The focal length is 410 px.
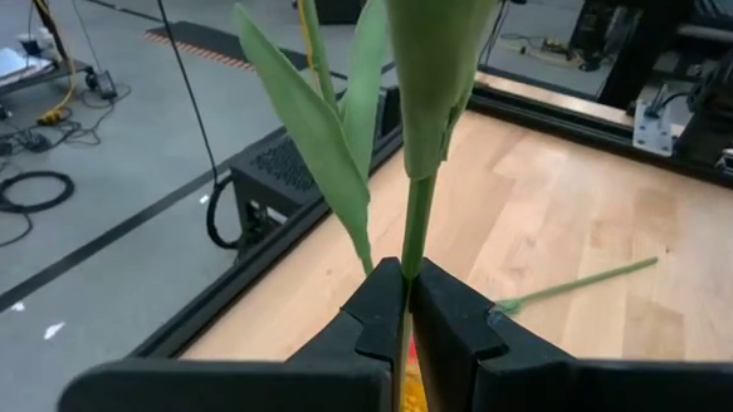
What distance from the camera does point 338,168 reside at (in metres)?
0.151

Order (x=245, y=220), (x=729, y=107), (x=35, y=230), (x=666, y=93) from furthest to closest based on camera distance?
(x=35, y=230)
(x=245, y=220)
(x=666, y=93)
(x=729, y=107)

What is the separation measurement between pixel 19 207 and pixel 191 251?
0.798 m

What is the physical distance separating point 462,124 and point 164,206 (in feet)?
4.870

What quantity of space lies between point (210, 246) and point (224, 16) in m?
2.880

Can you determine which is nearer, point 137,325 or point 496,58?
point 137,325

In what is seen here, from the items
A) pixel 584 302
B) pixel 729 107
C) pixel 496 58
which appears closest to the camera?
pixel 584 302

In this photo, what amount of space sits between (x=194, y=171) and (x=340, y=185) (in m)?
1.948

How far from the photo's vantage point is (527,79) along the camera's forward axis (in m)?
3.000

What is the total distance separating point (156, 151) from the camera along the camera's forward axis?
2.034 meters

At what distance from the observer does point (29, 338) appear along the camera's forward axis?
121.9cm

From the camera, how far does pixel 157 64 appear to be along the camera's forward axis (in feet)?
9.302

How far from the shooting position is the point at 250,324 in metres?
0.333

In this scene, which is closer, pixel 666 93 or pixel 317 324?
pixel 317 324

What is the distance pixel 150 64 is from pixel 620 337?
320.9 cm

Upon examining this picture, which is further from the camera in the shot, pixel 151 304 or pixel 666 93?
pixel 151 304

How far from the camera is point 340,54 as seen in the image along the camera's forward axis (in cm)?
315.6

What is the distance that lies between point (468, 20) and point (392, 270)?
5.4 centimetres

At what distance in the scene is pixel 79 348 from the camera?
1.202 metres

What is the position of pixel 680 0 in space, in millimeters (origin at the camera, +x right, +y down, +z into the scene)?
(731, -478, 943)

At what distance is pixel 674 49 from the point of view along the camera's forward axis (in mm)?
1026

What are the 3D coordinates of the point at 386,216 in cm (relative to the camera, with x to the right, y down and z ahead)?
(2.2, 1.2, 45.2)

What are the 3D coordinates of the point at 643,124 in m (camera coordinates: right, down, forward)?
(0.422, -0.124, 0.616)
